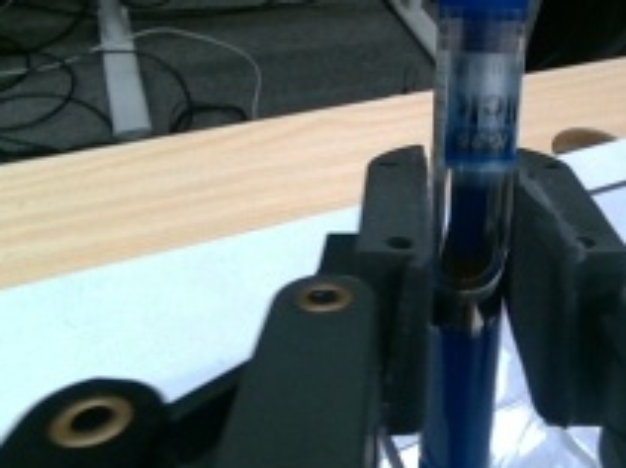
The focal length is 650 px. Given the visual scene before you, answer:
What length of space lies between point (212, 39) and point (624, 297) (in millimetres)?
1663

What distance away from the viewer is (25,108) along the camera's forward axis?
4.640ft

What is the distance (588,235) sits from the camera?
0.263 ft

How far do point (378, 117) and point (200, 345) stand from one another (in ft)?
0.611

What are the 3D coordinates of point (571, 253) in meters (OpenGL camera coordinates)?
(0.033, -0.003, -0.078)

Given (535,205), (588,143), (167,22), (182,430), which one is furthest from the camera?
(167,22)

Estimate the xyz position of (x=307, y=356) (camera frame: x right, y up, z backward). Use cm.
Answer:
(0.0, -1.2, -6.6)

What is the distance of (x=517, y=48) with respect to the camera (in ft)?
0.280

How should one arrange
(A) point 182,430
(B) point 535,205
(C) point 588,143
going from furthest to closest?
(C) point 588,143 > (B) point 535,205 > (A) point 182,430

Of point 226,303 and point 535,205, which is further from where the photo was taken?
point 226,303

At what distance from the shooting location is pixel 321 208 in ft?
1.045

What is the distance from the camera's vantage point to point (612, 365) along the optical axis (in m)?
0.076

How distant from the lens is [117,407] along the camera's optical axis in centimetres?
6.7

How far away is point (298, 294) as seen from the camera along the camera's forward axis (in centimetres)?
7.7

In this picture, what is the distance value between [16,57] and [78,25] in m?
0.178

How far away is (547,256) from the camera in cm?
8.3

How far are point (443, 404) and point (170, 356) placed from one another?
14.9 cm

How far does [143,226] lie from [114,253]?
0.75 inches

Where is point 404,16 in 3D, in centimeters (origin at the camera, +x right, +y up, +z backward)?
(25.3, 60.0, -172.6)

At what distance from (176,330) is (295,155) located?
0.133 m

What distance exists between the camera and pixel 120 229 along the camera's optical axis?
1.010ft

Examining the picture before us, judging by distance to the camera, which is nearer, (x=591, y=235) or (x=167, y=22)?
(x=591, y=235)

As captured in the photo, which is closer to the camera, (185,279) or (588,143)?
(185,279)
